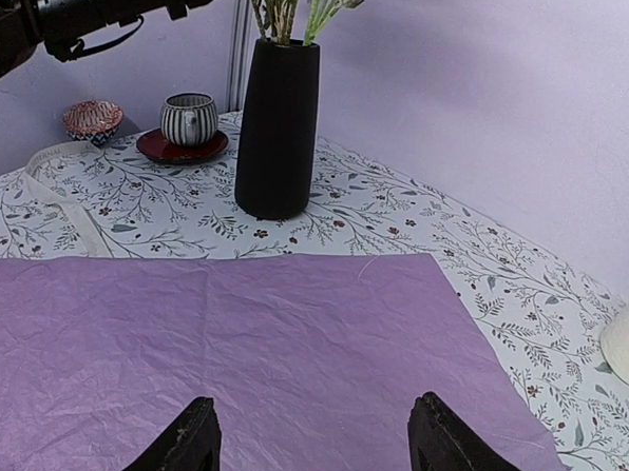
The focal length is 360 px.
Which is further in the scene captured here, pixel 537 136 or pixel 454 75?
pixel 454 75

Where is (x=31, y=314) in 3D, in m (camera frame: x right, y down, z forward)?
(-0.264, 0.075, 0.258)

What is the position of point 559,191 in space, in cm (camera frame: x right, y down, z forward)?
(37.2, -6.6, 45.5)

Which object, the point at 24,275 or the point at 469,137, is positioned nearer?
the point at 24,275

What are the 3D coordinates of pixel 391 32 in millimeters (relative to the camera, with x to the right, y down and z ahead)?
(131, -344, 534)

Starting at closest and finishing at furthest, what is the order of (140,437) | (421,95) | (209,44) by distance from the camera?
(140,437) < (421,95) < (209,44)

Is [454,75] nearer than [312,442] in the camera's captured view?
No

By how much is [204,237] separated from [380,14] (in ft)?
1.54

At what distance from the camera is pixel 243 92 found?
0.81 metres

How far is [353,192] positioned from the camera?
542 mm

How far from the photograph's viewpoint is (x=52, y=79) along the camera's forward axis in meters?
0.48

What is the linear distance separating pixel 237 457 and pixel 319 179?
16.94 inches

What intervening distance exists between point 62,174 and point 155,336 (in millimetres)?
365

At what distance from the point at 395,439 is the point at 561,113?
18.77 inches

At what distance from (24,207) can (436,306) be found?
0.54 metres

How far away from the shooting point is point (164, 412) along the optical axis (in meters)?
0.22

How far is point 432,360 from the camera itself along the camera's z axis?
304mm

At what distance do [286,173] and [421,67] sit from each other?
313 millimetres

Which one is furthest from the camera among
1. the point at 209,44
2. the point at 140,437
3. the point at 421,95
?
the point at 209,44

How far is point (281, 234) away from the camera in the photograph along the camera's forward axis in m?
0.43

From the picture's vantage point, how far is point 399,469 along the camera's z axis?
0.709ft

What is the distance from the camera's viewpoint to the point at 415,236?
47.0cm

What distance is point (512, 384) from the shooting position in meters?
0.29
